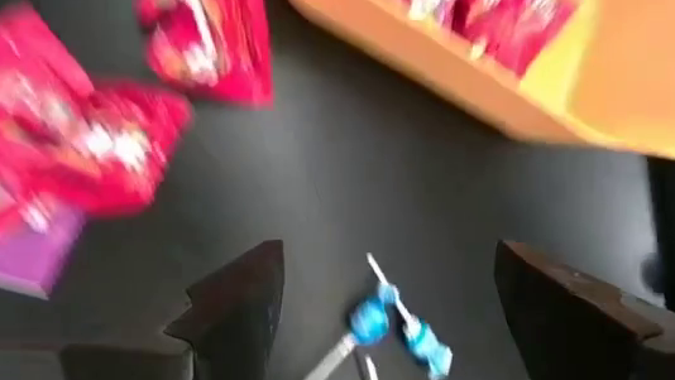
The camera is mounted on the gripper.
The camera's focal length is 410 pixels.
Seen from the camera, which is farther off, pixel column 53, row 112 or pixel column 255, row 133? -> Pixel column 255, row 133.
Seen from the camera, which is farther off, pixel column 92, row 164 or pixel column 195, row 140? -> Pixel column 195, row 140.
How much is the distance from pixel column 92, row 164 to pixel column 255, row 133, in millimeters? -> Roughly 82 mm.
